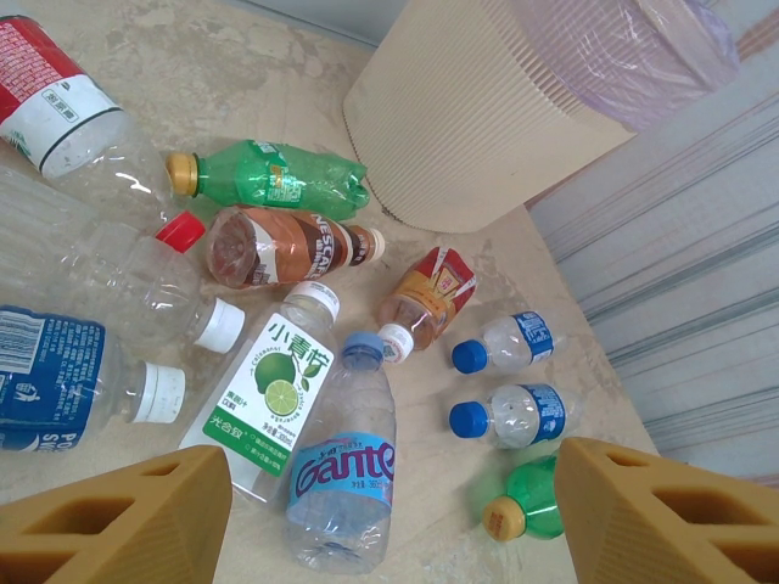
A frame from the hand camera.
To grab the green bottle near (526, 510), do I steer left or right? right
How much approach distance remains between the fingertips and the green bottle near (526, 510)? 0.191 meters
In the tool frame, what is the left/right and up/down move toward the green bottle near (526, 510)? right: 0.110 meters and down: 0.251 meters
